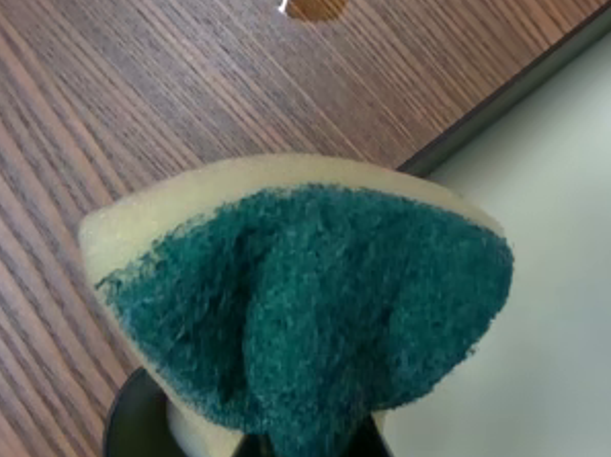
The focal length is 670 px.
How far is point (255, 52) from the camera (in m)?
0.20
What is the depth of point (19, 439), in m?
0.20
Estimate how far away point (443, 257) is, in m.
0.08
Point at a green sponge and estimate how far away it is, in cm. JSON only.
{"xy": [304, 306], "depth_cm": 7.8}
